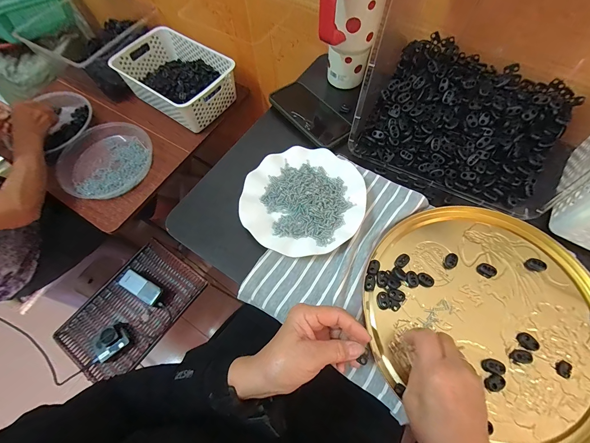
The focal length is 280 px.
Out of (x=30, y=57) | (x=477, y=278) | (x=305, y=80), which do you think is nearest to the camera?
(x=477, y=278)

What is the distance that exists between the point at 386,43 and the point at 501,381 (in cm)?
51.8

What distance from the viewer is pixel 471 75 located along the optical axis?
1.371ft

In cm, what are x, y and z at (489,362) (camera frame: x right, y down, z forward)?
(23.2, 16.9, 33.2)

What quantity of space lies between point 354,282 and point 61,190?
732 mm

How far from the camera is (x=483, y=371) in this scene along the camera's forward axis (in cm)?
33.0

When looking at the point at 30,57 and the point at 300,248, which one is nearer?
the point at 300,248

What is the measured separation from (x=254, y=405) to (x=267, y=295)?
0.413 feet

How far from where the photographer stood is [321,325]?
0.995 ft

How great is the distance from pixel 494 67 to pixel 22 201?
939 millimetres

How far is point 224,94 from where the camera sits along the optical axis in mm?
780

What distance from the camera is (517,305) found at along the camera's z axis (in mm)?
358

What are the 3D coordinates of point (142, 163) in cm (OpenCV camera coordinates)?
(-40.9, -15.3, 74.3)

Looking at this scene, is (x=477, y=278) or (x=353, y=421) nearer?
(x=477, y=278)

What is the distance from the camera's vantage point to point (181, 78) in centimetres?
79.0

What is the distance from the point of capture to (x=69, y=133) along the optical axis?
769mm

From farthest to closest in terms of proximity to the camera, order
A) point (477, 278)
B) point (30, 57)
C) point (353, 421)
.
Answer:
1. point (30, 57)
2. point (353, 421)
3. point (477, 278)

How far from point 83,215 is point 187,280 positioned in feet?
1.03

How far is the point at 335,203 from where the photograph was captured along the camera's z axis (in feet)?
1.37

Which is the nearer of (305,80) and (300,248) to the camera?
(300,248)

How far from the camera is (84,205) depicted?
68.9 centimetres

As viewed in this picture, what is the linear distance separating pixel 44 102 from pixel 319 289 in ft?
3.15

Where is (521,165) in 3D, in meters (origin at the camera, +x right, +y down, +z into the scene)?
(0.338, -0.083, 0.414)
